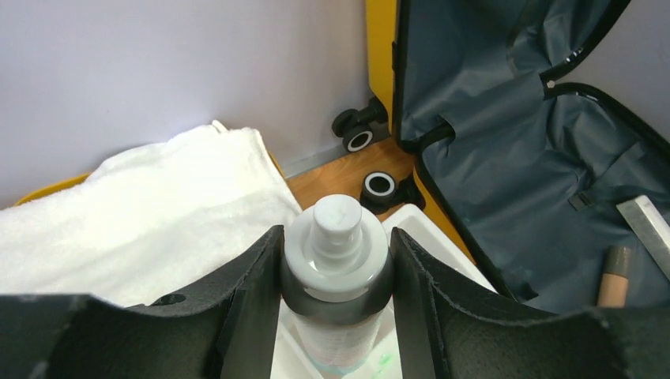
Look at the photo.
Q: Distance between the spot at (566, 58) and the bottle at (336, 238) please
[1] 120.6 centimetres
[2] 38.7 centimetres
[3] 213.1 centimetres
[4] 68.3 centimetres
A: [4]
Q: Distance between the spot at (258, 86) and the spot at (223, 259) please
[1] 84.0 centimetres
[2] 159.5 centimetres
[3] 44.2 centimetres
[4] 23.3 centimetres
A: [4]
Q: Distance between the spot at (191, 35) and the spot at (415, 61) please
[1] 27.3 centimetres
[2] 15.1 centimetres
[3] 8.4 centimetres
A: [1]
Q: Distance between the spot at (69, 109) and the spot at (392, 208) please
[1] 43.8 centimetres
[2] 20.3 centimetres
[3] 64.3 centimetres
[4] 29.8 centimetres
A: [1]
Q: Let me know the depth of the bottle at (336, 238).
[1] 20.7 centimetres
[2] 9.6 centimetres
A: [2]
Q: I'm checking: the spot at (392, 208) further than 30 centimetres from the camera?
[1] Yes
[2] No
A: [1]
